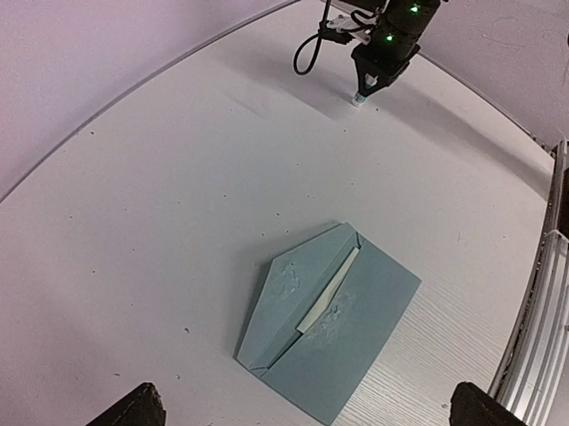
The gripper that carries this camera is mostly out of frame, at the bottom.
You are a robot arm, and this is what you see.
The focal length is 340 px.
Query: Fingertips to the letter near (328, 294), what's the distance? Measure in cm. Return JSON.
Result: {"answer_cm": 30.8}
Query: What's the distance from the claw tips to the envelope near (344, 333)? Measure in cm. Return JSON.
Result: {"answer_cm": 29.8}
